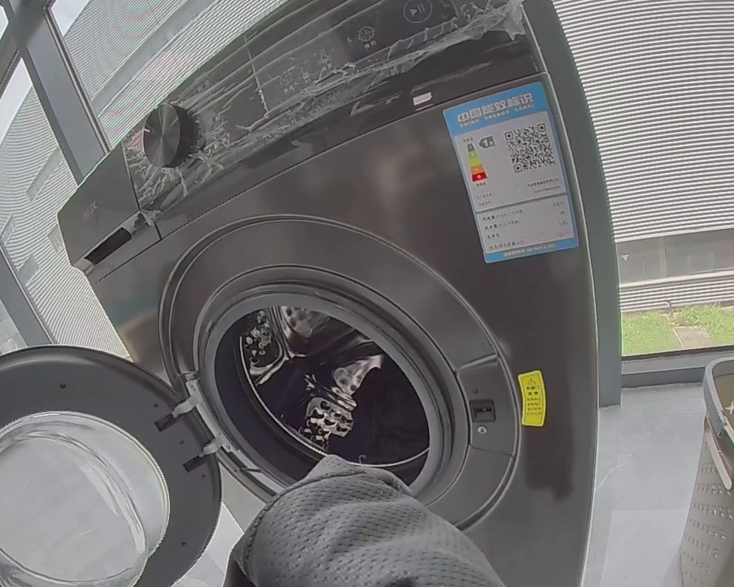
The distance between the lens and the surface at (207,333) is 431 mm.
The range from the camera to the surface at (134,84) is 1194 mm.
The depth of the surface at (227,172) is 328 mm.
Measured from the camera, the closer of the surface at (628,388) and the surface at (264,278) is the surface at (264,278).
